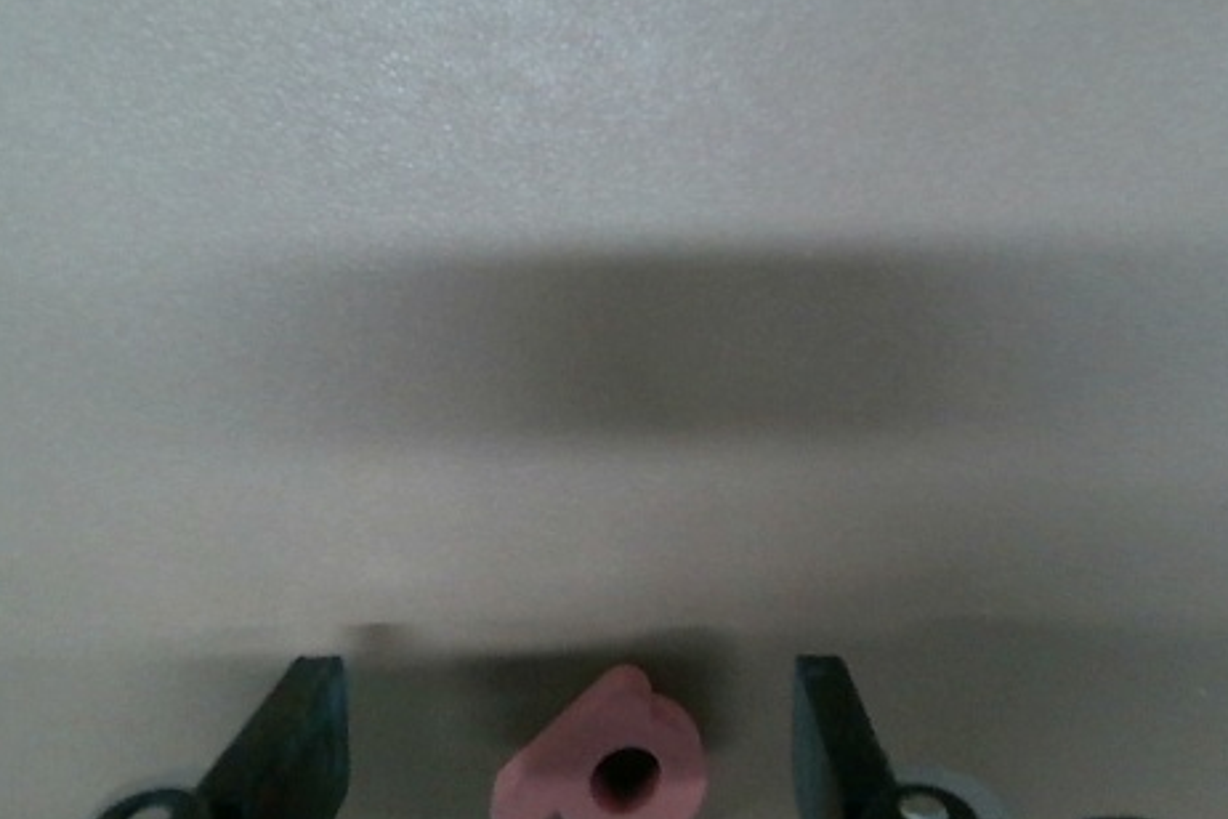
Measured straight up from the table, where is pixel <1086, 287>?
0.0cm.
